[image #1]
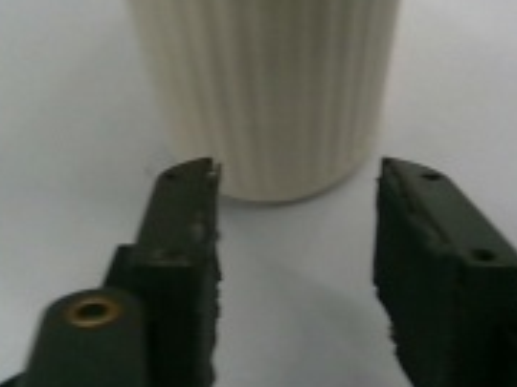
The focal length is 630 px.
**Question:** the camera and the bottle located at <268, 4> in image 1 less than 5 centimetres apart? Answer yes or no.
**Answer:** no

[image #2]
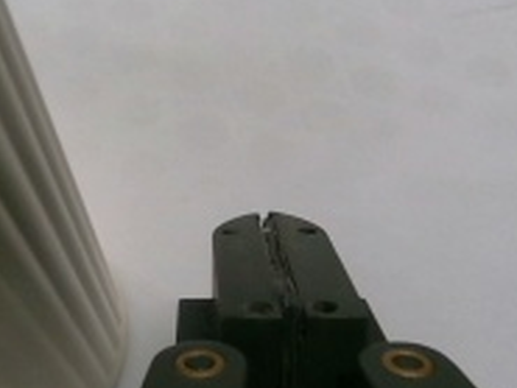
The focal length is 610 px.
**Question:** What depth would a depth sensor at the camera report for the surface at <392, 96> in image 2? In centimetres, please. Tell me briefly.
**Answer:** 16 centimetres, roughly.

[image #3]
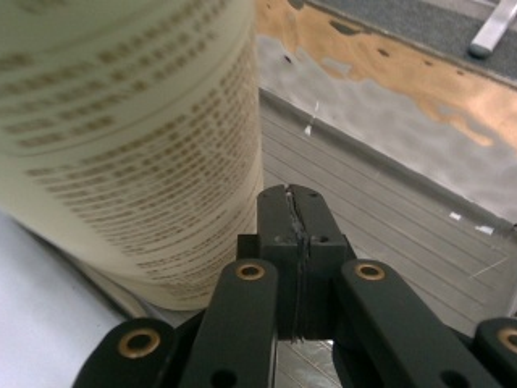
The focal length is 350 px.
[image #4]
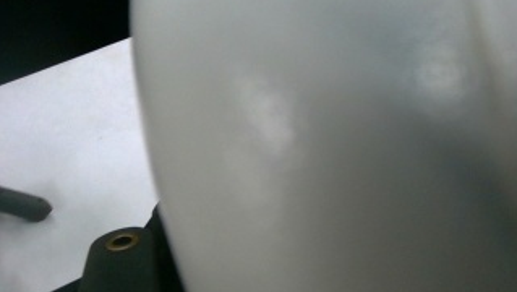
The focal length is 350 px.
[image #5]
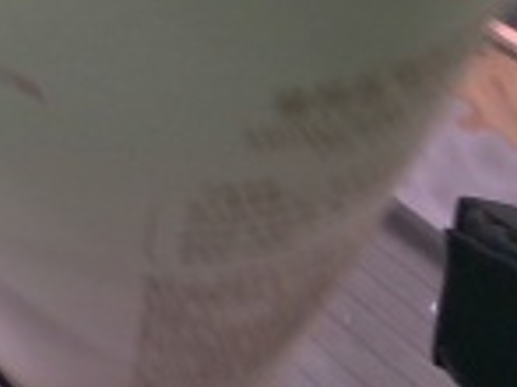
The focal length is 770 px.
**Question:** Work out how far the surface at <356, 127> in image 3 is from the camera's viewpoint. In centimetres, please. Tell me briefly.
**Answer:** 21 centimetres.

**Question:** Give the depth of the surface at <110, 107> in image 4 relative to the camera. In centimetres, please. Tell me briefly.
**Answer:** Around 41 centimetres.

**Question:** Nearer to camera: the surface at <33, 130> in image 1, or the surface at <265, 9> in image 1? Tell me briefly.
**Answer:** the surface at <265, 9> in image 1

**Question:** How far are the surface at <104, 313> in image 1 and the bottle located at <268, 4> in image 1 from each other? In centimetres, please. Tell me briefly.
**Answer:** The distance is about 6 centimetres.

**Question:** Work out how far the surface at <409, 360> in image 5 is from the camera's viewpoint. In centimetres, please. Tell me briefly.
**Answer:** 24 centimetres, roughly.

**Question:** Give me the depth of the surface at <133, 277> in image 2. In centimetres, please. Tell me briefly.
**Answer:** It's about 13 centimetres away.

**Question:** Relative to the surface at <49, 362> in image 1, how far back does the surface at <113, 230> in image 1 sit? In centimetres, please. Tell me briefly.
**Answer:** It's 9 centimetres deeper.

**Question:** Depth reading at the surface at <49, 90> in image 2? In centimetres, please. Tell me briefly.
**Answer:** It's about 15 centimetres away.

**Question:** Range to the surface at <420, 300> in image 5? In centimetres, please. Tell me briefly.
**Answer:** I'd say 25 centimetres.

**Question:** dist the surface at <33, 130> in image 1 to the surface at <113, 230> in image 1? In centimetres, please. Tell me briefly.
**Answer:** roughly 4 centimetres

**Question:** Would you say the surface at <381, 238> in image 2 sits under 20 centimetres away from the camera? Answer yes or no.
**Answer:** yes

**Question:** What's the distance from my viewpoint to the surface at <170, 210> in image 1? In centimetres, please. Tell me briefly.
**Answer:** About 9 centimetres from the camera.

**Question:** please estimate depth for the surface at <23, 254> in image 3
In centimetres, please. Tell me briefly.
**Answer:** I'd estimate 19 centimetres.

